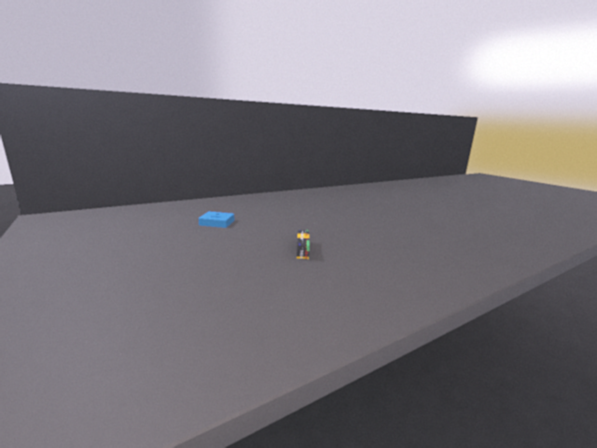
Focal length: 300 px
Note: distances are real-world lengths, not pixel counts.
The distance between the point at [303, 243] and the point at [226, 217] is 8.6 inches.
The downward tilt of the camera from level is 19 deg.
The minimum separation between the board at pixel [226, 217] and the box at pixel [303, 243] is 6.4 inches.
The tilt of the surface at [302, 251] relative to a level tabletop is 90 deg.
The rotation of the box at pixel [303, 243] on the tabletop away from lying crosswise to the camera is 89 deg.
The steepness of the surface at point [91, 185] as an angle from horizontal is 90 deg.
